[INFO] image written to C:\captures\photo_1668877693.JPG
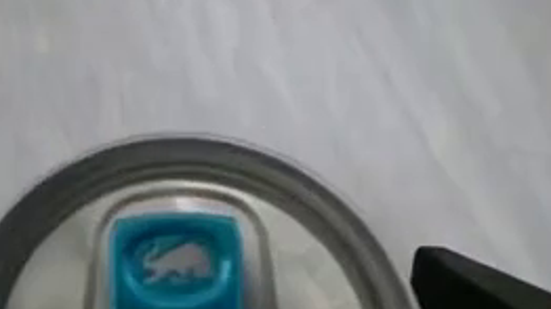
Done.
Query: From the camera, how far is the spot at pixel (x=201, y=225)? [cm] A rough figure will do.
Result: 8
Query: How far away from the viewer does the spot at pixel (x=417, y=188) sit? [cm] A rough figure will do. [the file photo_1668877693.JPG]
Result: 22
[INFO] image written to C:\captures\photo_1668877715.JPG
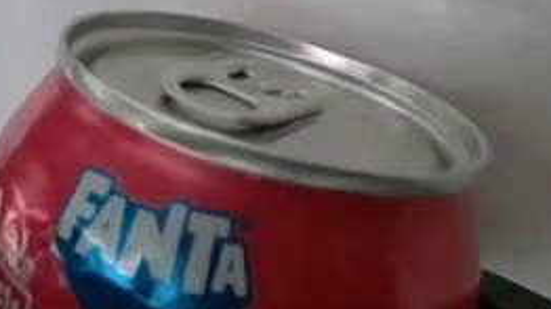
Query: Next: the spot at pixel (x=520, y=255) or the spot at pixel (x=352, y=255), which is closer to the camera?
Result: spot at pixel (x=352, y=255)
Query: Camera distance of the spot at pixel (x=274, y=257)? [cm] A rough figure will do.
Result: 7
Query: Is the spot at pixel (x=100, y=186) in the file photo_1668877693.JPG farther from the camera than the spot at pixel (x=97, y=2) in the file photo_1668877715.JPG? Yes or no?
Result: No.
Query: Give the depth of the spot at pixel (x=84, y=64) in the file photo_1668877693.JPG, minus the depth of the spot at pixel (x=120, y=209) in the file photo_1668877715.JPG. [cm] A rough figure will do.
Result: 15
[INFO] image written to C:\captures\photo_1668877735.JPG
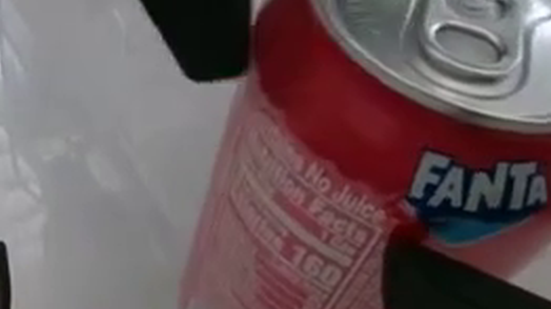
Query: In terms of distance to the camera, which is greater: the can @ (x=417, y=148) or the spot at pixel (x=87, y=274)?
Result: spot at pixel (x=87, y=274)
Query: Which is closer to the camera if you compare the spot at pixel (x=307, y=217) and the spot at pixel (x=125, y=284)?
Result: spot at pixel (x=307, y=217)
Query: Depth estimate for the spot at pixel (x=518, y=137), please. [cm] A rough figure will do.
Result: 11
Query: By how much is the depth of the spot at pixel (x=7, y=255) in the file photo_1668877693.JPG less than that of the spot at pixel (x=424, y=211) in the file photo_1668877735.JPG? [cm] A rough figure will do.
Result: 3
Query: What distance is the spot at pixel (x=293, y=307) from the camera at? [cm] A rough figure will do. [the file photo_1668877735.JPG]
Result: 14
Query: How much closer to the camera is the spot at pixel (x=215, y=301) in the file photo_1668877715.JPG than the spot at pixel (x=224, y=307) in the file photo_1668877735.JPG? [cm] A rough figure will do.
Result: 9
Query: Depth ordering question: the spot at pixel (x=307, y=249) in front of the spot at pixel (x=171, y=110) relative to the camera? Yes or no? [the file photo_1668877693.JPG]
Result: Yes.
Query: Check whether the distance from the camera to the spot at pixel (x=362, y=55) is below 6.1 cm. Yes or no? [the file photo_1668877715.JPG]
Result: No.
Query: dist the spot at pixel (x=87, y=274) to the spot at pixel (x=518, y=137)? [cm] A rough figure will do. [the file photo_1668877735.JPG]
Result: 15
